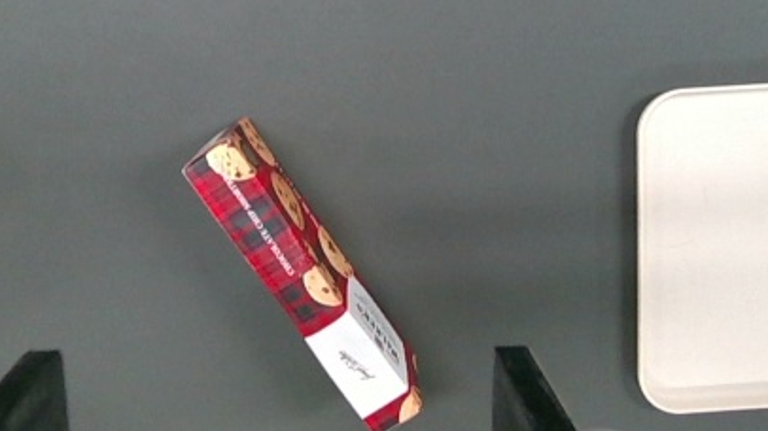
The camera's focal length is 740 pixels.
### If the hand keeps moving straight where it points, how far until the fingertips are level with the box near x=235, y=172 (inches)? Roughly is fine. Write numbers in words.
thirteen inches

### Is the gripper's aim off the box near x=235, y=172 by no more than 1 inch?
no

